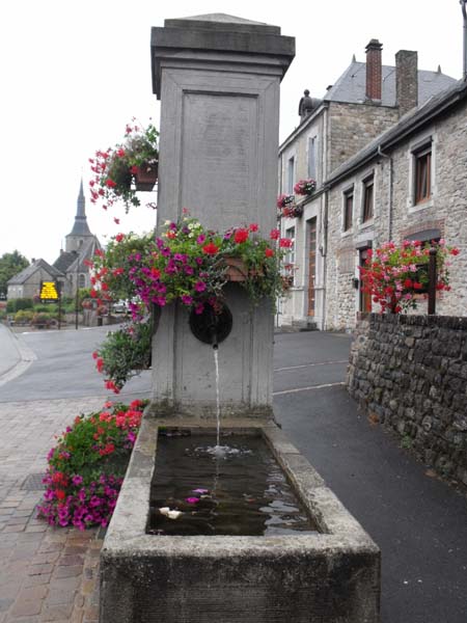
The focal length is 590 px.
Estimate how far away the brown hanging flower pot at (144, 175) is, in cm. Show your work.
Edge pixels: (146, 163), (146, 191)
True size ≈ 23.2 cm
Size in the image = 191 - 163 = 28 px
Distance = focal length · true size / size in the image = 590 · 23.2 / 28 = 488.9 cm
